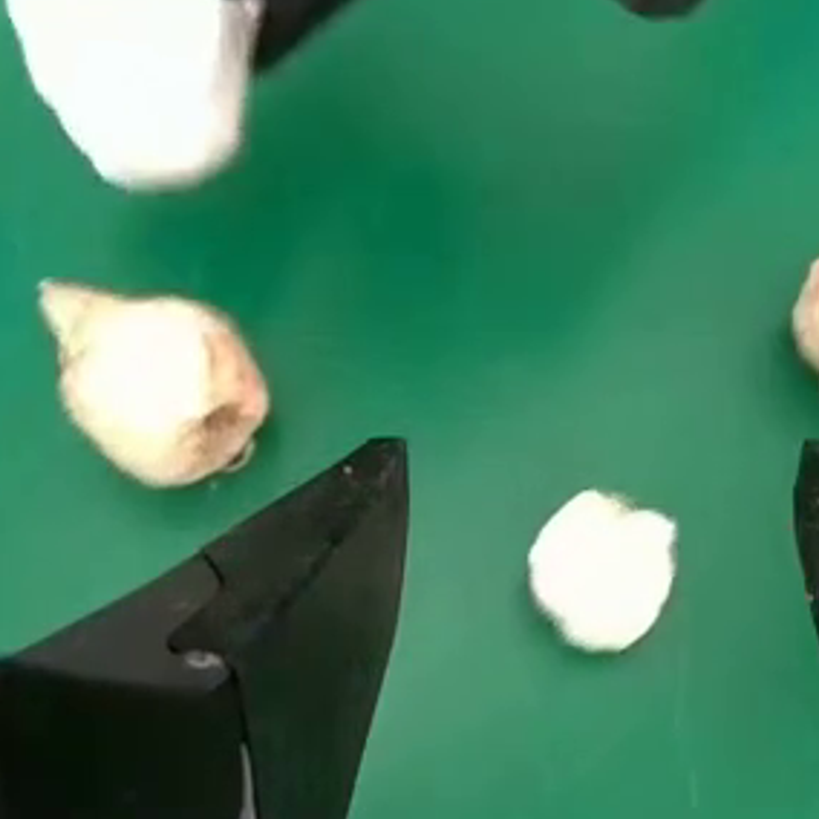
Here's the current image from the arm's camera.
Prompt: From this photo, how wide is the small bulb?
A: 3 cm
B: 5 cm
C: 16 cm
D: 9 cm
Response: A

